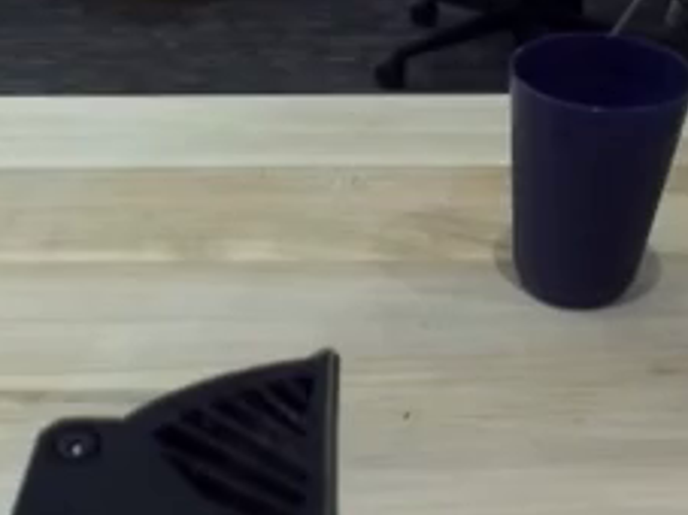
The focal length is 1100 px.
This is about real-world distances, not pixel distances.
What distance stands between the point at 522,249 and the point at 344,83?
1975 millimetres

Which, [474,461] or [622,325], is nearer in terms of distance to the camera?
[474,461]

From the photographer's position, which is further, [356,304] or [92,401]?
[356,304]

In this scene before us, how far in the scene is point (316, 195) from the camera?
0.58m

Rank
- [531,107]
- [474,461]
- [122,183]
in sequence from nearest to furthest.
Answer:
[474,461]
[531,107]
[122,183]

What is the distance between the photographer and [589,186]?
0.46 metres

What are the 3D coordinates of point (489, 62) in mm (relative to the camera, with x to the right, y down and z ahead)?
(326, -437, 2479)

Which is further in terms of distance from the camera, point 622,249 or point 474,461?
point 622,249

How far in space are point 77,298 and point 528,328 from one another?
0.676 feet

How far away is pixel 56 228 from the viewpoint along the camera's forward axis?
0.56 metres

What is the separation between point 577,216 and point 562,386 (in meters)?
0.07

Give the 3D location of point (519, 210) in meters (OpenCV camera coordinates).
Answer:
(0.079, -0.021, 0.498)

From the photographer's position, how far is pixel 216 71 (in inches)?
98.39

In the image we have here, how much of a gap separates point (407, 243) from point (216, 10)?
2.33 m

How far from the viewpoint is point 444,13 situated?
2734 mm

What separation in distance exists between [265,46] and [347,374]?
2.20 m

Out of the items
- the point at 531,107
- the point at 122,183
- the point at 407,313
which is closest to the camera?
the point at 531,107

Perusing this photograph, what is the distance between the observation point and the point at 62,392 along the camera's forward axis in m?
0.46

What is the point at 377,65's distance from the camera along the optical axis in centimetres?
250.9

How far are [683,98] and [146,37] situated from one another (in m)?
2.32

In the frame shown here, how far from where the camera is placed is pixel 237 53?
2570 mm

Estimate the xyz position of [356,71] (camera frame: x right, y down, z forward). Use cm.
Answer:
(2.8, -41.9, 249.5)

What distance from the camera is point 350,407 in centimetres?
44.5
